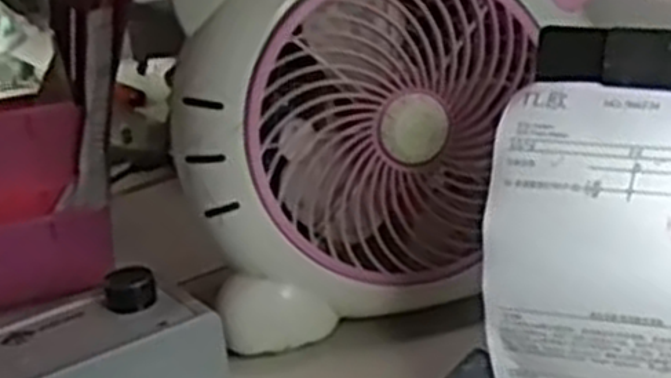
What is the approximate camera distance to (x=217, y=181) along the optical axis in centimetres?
62.2

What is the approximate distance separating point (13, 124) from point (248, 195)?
0.543 ft

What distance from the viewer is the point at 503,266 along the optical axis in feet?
1.623

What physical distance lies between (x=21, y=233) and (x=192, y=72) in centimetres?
19.2

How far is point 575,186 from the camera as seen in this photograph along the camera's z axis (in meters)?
0.474

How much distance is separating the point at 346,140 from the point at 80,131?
7.53 inches

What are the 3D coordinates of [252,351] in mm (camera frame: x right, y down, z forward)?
(-49, 97, 652)

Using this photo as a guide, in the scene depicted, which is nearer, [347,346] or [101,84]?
[347,346]

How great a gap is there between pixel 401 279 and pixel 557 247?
199mm

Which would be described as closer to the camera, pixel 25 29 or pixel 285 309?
pixel 285 309

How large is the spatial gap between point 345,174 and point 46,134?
19.8 centimetres

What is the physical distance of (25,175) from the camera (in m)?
0.711

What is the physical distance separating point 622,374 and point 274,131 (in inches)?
9.72

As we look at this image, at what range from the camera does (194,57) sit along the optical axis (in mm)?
621

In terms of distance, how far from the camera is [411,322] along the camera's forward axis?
670mm

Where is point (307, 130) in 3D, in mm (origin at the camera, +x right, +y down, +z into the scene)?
(-16, -34, 637)

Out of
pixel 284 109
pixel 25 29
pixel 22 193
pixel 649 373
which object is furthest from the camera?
pixel 25 29

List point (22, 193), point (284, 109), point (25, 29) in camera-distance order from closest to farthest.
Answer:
point (284, 109) < point (22, 193) < point (25, 29)

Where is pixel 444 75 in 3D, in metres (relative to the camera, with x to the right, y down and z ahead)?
(0.065, -0.068, 0.653)

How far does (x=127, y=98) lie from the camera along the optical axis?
1.132 meters

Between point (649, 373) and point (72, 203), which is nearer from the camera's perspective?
point (649, 373)

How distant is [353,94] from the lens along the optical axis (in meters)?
0.644

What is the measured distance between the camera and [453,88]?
0.652 meters
